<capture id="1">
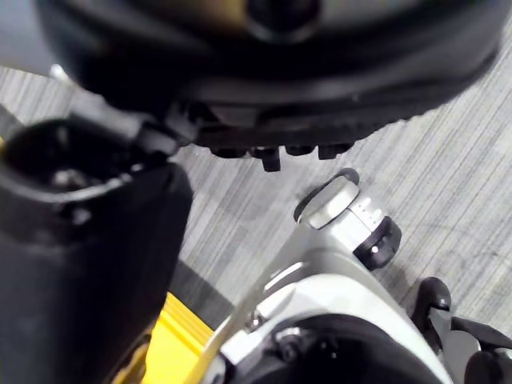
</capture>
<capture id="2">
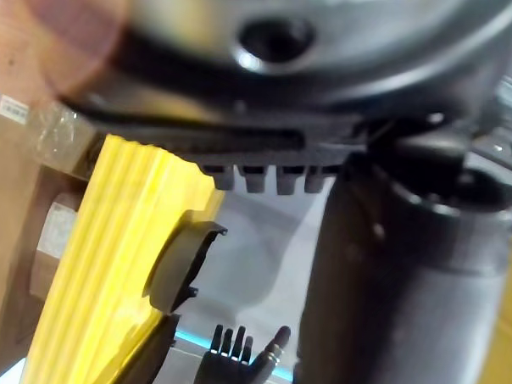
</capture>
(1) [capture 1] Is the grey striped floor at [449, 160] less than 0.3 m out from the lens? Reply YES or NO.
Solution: NO
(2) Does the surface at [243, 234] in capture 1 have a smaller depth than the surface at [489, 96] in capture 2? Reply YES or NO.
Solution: NO
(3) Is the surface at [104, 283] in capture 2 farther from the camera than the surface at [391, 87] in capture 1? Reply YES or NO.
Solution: YES
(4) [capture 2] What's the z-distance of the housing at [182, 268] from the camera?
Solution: 0.35 m
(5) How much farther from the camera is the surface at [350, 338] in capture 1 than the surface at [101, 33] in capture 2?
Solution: 0.04 m
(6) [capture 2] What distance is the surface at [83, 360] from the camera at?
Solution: 0.25 m
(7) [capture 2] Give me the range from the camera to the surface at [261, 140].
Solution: 0.06 m
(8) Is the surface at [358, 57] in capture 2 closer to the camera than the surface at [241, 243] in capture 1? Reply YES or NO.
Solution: YES
